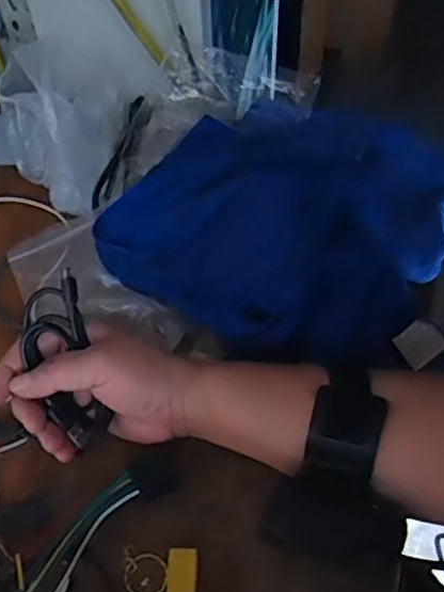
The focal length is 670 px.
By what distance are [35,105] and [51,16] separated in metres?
0.13

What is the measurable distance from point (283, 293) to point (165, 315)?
76 millimetres

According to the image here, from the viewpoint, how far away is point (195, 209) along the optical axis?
451 mm

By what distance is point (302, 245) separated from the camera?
43.8 cm

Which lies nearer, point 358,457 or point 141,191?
point 358,457

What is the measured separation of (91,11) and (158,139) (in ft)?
0.40

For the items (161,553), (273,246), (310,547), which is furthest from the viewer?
(273,246)

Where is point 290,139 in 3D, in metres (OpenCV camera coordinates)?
(0.050, -0.115, 0.508)

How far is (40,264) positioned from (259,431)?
0.22m

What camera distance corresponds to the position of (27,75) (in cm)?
48.5

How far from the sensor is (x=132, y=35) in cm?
56.3

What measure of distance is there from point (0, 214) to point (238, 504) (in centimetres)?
30.7

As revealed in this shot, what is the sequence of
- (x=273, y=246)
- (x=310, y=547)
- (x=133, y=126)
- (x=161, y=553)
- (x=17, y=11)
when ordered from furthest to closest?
(x=17, y=11) > (x=133, y=126) > (x=273, y=246) > (x=161, y=553) > (x=310, y=547)

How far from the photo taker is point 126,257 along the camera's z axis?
462 millimetres

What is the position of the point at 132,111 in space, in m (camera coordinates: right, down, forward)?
(-0.072, -0.147, 0.544)

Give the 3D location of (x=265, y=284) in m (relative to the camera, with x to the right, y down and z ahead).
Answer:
(0.028, -0.007, 0.432)

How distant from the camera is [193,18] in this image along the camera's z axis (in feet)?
1.79

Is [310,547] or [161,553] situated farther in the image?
[161,553]

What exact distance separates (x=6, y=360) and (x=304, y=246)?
0.655ft

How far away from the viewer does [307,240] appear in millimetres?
440

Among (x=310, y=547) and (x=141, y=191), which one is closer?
(x=310, y=547)

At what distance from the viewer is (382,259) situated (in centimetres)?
45.4

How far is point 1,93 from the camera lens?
0.51 meters
